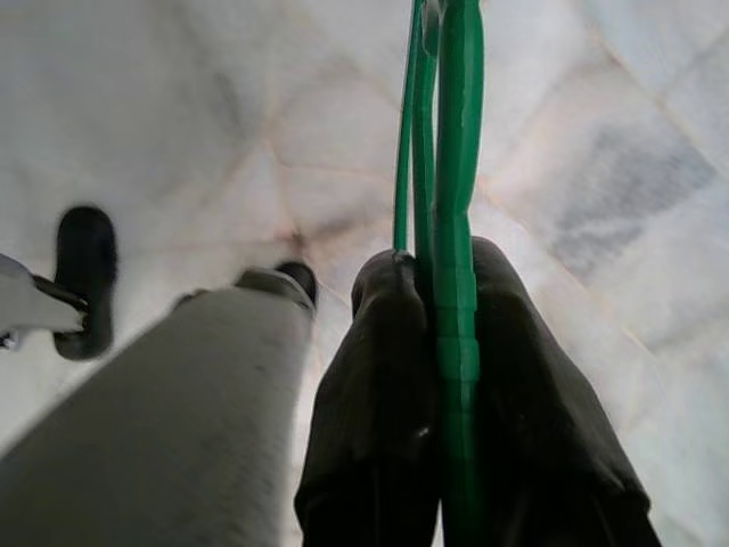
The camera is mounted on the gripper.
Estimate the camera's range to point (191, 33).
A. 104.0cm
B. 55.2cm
B.
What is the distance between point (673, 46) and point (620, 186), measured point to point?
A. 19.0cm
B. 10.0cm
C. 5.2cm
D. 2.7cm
A.
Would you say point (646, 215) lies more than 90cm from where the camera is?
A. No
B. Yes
A.
